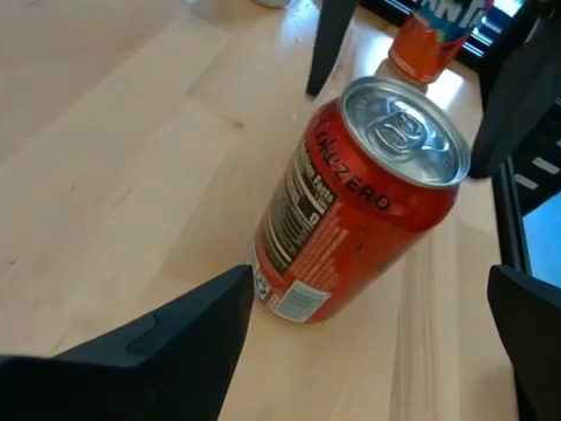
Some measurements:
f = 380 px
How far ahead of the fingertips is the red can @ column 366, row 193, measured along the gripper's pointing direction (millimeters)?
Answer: 24mm
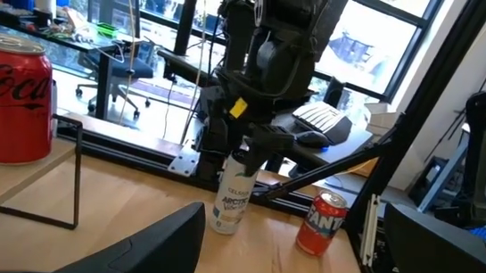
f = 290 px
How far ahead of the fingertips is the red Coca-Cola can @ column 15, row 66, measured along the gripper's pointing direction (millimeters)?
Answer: 181mm
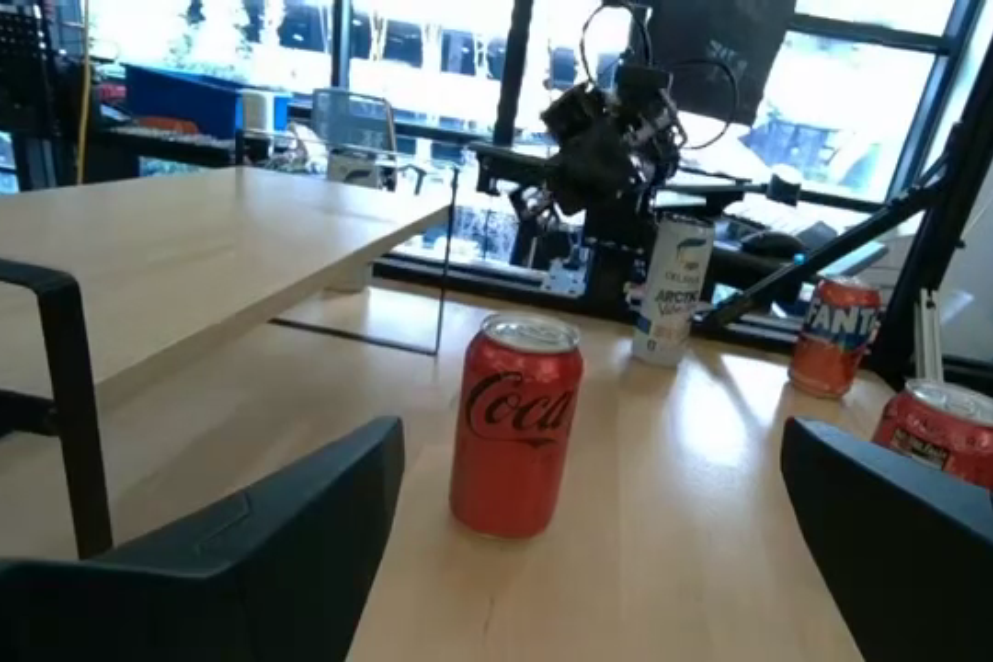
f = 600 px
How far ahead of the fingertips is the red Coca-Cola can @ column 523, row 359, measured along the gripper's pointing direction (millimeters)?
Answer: 184mm
